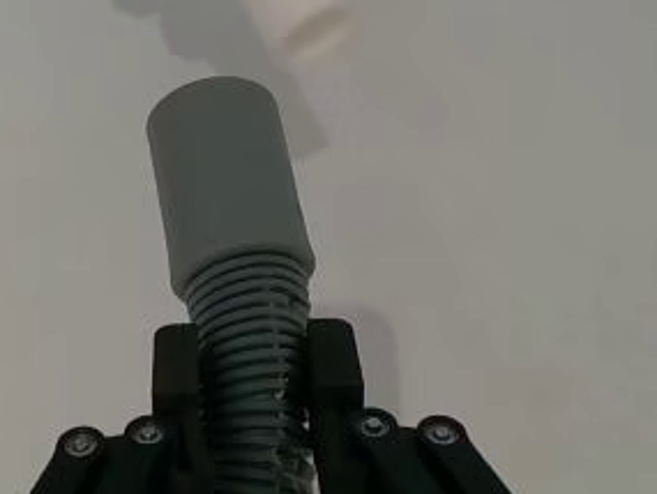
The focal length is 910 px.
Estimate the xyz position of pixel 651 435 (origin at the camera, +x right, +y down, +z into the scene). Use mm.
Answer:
(95, 56, 281)

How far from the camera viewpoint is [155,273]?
0.920ft

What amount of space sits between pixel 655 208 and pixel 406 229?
0.298 ft

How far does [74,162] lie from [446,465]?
0.640 ft

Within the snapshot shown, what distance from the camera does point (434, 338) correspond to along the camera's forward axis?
285mm

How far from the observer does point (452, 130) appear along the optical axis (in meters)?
0.33

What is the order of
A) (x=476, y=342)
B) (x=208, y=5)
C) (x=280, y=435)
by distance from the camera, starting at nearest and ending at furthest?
(x=280, y=435), (x=476, y=342), (x=208, y=5)

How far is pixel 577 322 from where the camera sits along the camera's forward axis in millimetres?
298

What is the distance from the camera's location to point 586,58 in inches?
14.38

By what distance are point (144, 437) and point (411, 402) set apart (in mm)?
138

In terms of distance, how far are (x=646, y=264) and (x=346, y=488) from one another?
0.647ft

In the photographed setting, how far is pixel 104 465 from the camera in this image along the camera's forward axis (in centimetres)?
14.2

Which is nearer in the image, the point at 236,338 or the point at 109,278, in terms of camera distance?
the point at 236,338

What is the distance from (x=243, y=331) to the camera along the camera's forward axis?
163mm

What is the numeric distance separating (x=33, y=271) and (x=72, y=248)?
15mm

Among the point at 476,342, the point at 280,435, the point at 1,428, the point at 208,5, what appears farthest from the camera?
the point at 208,5

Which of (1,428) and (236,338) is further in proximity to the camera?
(1,428)

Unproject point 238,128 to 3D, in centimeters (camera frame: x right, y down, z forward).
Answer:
(-1.8, -2.3, 17.8)

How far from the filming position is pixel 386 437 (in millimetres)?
149

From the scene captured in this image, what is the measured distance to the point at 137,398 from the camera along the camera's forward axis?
0.844ft

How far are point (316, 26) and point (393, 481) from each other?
0.11 m

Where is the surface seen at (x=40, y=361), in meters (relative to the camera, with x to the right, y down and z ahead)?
(-0.085, 0.034, 0.258)
